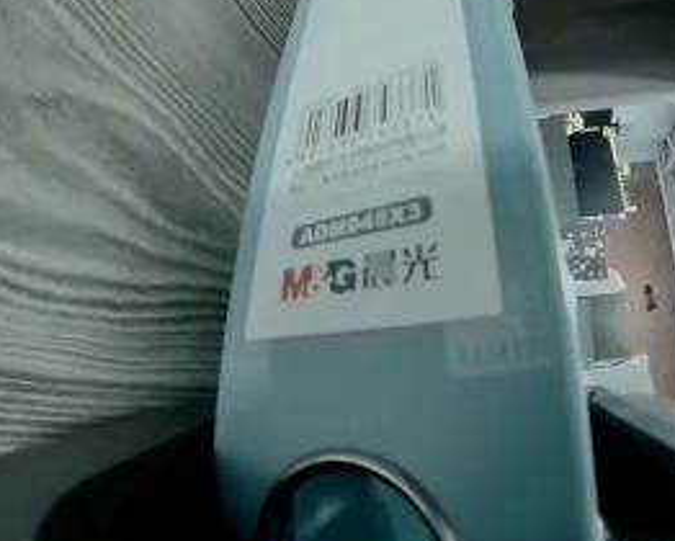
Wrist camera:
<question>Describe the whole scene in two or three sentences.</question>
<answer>A light blue-grey file box or binder with a white label and a metal-rimmed finger hole fills the middle of the view. Beside it on the left is a grey wood-grain surface, and dark gripper parts show at the lower edges. On the right, a blurry room with a brownish floor is visible in the background.</answer>
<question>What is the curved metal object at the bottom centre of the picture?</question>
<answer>The metal rim of a finger hole</answer>
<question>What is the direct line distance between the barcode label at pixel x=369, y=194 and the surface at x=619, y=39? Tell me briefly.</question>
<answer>Best guess: 36.8 cm.</answer>
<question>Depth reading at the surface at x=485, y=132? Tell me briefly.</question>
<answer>7.9 cm.</answer>
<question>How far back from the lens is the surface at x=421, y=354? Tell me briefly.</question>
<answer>Maybe 7.3 cm.</answer>
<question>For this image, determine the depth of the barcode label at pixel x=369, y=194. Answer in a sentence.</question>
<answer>I'd say 8.8 cm.</answer>
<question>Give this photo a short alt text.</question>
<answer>Close-up of a labelled office file beside wood grain</answer>
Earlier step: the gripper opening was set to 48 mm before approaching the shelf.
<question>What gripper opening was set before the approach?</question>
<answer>48 mm</answer>
